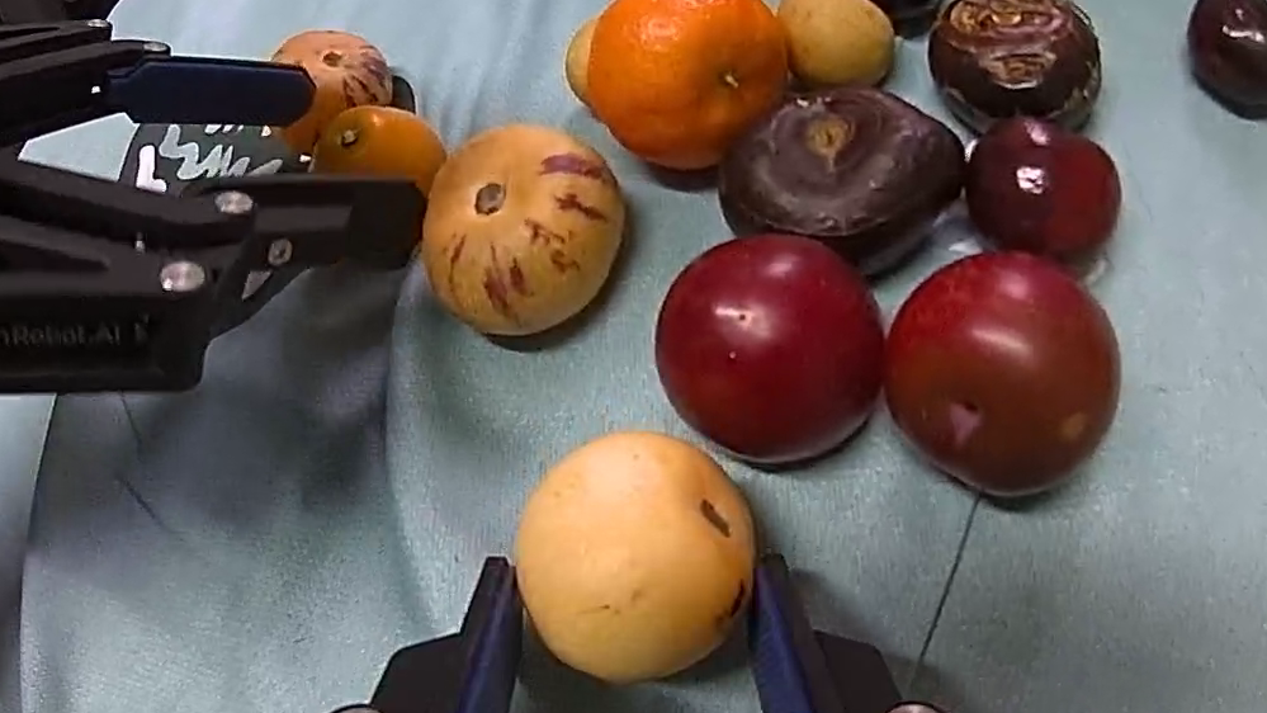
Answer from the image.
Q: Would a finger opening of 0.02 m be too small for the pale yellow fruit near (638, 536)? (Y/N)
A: Y
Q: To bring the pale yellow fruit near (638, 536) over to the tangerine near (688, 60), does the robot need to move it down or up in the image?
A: up
